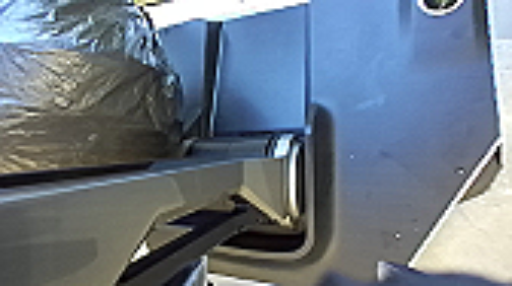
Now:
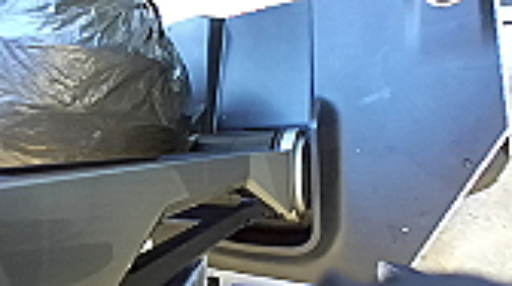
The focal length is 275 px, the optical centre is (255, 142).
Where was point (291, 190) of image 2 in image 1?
[284, 196]
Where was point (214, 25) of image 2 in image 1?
[211, 28]
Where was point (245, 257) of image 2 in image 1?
[242, 262]
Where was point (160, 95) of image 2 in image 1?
[153, 101]
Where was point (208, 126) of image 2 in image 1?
[204, 129]
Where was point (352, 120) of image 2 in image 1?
[346, 126]
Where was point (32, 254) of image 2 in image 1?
[20, 266]
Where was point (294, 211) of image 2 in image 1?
[287, 217]
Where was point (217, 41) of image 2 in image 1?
[214, 44]
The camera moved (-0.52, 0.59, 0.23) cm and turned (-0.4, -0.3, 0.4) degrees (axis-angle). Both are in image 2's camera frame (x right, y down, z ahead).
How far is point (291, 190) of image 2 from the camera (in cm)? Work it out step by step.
Same point in image 1: (284, 196)
Lens distortion: small
Corrected for the turn = (284, 196) rotated by (0.4, 0.3, -0.4) degrees = (286, 194)
Shift in x = 286 - 291 = -5 px, too small to triangulate
Estimated depth ≈ 32.4 cm
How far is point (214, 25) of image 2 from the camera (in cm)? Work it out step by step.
Same point in image 1: (211, 28)
Lens distortion: small
Corrected for the turn = (211, 28) rotated by (0.4, 0.3, -0.4) degrees = (212, 26)
Shift in x = 212 - 214 = -2 px, too small to triangulate
Estimated depth ≈ 53.4 cm
